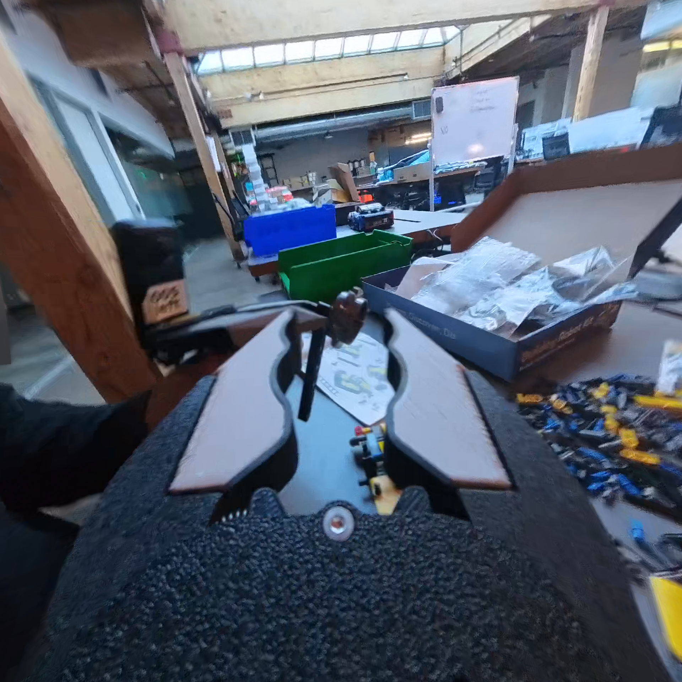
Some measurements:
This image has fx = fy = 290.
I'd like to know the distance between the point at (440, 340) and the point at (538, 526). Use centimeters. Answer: About 37.3cm.
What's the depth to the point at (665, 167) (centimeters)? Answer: About 44.7cm.
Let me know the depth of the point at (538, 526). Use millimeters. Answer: About 55mm.
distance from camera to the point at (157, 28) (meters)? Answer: About 3.585m.
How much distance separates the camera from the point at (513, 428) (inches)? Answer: About 3.0in.
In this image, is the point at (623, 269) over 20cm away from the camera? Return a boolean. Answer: True
